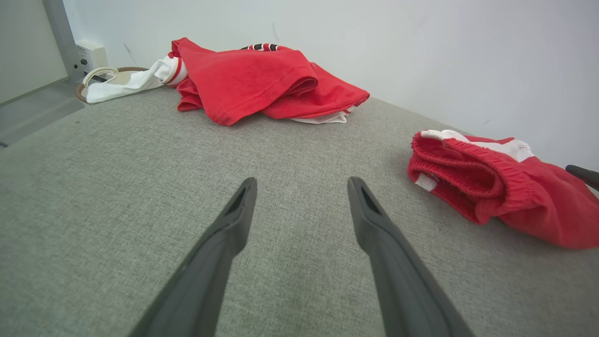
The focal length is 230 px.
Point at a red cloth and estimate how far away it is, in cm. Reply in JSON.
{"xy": [242, 82], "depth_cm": 22.3}
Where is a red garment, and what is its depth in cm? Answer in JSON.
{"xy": [493, 181], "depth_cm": 16.9}
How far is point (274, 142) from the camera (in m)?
0.222
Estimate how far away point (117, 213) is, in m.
0.147
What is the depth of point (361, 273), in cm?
15.0
